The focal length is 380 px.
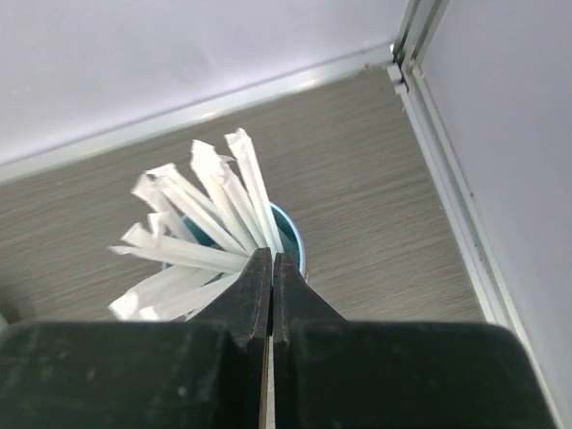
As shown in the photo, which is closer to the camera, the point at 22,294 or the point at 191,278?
the point at 191,278

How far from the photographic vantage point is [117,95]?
434 millimetres

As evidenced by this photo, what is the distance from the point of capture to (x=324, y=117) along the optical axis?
1.505 ft

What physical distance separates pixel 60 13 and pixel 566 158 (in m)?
0.425

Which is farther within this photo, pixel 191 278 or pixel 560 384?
pixel 560 384

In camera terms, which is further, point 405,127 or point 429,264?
point 405,127

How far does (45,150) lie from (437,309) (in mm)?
519

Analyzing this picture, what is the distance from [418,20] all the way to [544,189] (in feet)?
0.766

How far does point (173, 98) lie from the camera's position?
0.469 m

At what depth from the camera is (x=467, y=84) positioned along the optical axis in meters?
0.391

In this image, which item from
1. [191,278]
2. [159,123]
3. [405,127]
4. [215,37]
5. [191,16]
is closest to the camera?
[191,278]

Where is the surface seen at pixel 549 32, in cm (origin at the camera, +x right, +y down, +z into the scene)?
(18.7, -12.9, 26.8)

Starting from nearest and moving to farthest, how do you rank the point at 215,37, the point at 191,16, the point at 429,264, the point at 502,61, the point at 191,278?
1. the point at 191,278
2. the point at 502,61
3. the point at 191,16
4. the point at 215,37
5. the point at 429,264

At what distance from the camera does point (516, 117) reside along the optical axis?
0.330 meters

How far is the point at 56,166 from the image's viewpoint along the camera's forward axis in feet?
1.563

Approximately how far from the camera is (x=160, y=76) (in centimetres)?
42.4

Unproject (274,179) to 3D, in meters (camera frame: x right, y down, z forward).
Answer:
(-0.014, -0.042, 0.448)

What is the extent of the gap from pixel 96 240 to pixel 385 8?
43.2 centimetres

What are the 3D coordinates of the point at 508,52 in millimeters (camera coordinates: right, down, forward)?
(186, -136, 316)

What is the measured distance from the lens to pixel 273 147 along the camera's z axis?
456mm

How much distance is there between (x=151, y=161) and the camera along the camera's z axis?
1.525 ft

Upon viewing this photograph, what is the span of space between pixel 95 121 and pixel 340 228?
13.08 inches

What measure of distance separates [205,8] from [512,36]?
269 mm
